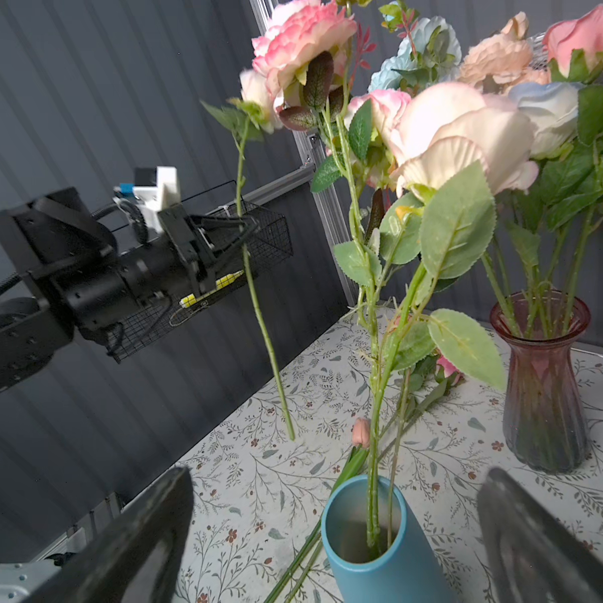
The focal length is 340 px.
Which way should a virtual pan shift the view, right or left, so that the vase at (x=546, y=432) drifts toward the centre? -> right
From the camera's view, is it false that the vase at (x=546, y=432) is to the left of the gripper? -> yes
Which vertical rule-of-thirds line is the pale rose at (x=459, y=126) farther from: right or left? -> left
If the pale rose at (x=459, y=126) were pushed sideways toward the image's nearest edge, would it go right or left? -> right
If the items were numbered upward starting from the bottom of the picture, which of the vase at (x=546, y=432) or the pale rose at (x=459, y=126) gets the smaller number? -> the vase
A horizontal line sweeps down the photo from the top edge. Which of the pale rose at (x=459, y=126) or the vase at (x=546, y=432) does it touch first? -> the pale rose
